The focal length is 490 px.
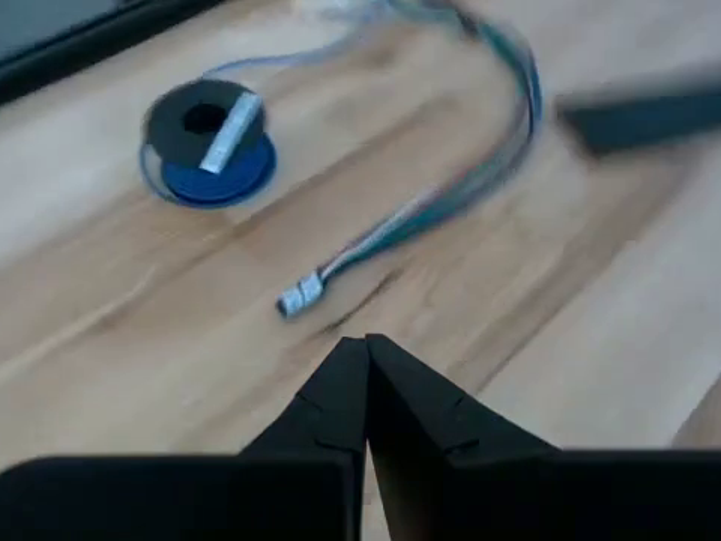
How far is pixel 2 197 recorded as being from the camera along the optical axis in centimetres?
27.1

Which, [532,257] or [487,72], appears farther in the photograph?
[487,72]

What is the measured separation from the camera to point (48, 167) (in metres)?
0.285

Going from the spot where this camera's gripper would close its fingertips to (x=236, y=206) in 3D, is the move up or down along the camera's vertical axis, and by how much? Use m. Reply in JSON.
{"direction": "up", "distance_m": 0.057}

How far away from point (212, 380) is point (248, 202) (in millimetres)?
108

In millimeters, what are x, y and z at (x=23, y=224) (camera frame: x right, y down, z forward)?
(-192, -26, 262)

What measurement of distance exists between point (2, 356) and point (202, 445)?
110 millimetres

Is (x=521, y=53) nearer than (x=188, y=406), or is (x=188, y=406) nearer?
(x=188, y=406)

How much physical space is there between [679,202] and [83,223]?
0.350 m

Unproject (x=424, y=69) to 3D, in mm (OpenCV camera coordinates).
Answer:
(45, -144, 354)

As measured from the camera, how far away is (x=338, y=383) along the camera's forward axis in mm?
78

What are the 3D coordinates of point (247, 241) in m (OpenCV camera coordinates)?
(-0.063, -0.016, 0.267)

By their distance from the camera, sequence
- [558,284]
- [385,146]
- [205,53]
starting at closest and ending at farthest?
[558,284]
[385,146]
[205,53]

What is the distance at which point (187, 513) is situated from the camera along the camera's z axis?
0.116 feet

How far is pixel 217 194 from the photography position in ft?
0.880

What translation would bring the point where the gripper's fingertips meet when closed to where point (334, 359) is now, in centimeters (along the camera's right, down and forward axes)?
(-0.7, -0.3, -2.0)

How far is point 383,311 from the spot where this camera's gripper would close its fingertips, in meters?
0.140

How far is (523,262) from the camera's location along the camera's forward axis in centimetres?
27.2

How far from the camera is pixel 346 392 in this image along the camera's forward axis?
0.075 metres

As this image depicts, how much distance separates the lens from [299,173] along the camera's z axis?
0.295 metres

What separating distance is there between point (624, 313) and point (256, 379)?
190mm

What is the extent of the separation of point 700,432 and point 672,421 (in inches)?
0.49

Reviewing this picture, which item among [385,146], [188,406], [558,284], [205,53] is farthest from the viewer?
[205,53]

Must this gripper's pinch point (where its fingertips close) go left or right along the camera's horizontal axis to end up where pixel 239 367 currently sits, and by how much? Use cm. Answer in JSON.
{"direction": "left", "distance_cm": 6.0}

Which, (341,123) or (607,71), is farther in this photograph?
(607,71)

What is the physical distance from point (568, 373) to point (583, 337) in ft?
0.073

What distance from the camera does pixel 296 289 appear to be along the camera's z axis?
0.251m
